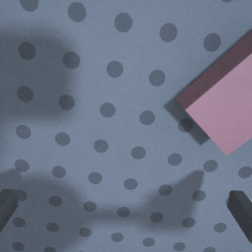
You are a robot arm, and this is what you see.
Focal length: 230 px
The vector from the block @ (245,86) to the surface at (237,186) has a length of 7.5 centimetres.
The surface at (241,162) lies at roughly 14.0 centimetres from the camera.
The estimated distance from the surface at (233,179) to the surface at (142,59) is 9.5 centimetres.
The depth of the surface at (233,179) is 14.5 centimetres.
